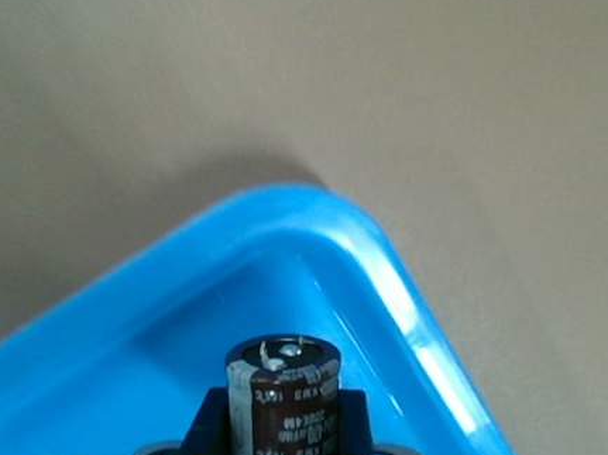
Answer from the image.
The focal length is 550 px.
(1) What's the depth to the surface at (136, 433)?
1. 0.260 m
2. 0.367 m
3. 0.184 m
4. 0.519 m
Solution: 3
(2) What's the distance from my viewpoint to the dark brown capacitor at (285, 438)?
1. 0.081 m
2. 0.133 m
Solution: 2
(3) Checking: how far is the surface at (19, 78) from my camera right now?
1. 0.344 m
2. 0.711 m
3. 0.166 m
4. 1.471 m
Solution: 3
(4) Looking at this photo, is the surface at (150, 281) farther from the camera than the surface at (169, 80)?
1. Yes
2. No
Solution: 2
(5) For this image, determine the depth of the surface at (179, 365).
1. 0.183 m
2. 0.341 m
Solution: 1
